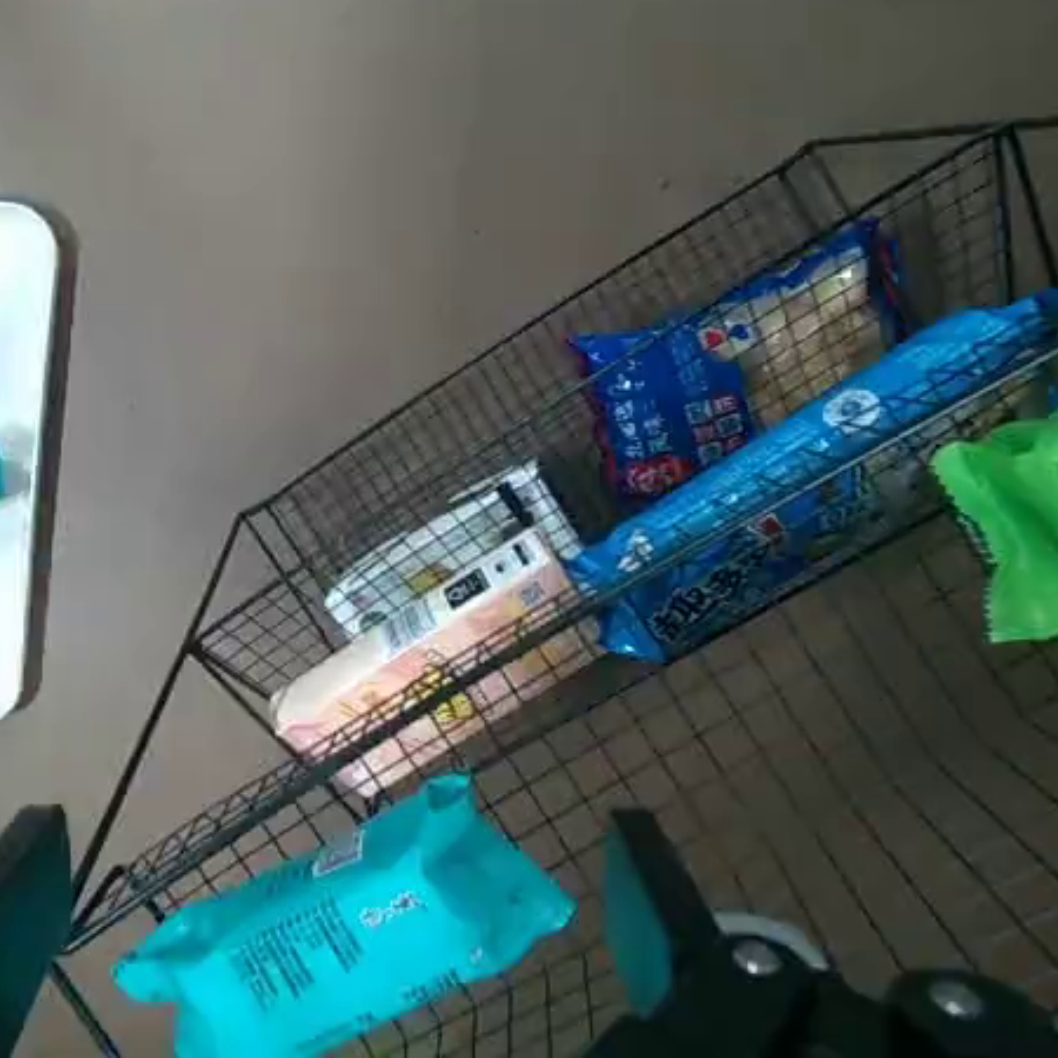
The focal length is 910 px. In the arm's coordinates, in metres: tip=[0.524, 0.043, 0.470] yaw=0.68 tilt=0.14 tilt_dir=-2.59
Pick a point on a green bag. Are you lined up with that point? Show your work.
Green bag: pixel (1045, 492)
Going straight down, the gripper lands at: (475, 523)
Gap right in the image ~ 0.151 m
Gap up in the image ~ 0.049 m
Image right, in the arm's axes = (cos(yaw), sin(yaw)) = (cos(0.68), sin(0.68)) = (0.778, 0.629)
Image up, in the arm's axes = (-sin(yaw), cos(yaw)) = (-0.629, 0.778)
Move = gap right * image right + gap up * image up = 0.151 * (0.778, 0.629) + 0.049 * (-0.629, 0.778) = (0.087, 0.133) m
New position = tip + move = (0.524, 0.043) + (0.087, 0.133) = (0.611, 0.176) m
Length of the move = sqrt(0.087**2 + 0.133**2) = 0.159 m
Lined up (within 0.02 m)? 0.159 >= 0.02, so no
